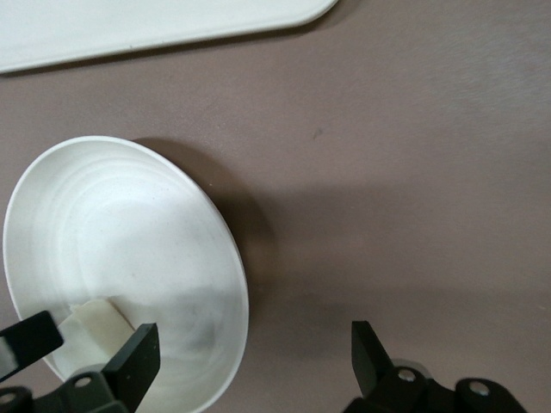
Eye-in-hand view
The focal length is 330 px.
Q: What's the distance from the claw tips to the plate @ (x=108, y=223)? Round it. Tell me briefly.
A: My estimate: 14 centimetres.
